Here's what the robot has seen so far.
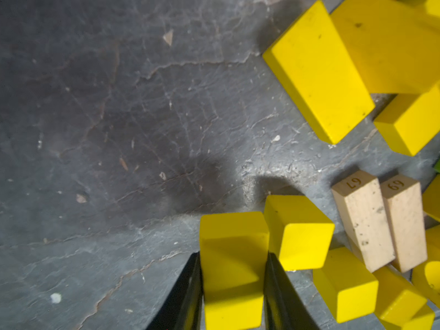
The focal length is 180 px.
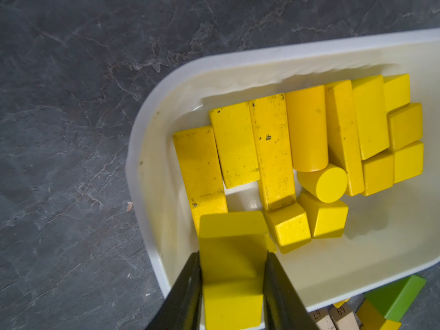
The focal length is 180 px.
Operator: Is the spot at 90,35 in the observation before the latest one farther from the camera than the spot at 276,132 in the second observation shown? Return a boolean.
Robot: False
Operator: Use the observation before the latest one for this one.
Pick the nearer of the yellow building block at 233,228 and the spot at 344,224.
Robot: The yellow building block at 233,228.
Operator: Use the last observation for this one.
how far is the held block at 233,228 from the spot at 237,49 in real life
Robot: 12.4cm.
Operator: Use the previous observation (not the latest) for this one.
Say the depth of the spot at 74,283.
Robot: 12.4cm.
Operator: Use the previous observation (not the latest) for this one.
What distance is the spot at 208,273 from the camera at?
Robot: 8.4cm.
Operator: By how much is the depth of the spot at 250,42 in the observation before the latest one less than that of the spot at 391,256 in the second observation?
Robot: 5.9cm.
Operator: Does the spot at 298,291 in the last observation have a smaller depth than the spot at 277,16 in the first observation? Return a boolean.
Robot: False
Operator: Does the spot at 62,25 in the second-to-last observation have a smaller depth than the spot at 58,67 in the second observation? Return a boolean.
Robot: True
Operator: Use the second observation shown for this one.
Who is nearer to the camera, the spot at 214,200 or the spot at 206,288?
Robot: The spot at 206,288.
